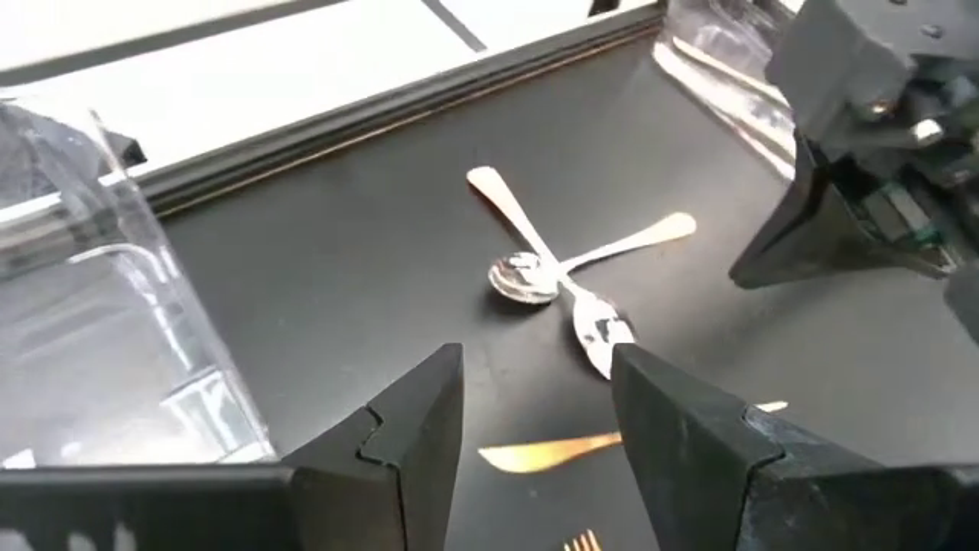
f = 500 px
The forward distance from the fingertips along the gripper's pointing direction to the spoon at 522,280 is twenty-one centimetres.
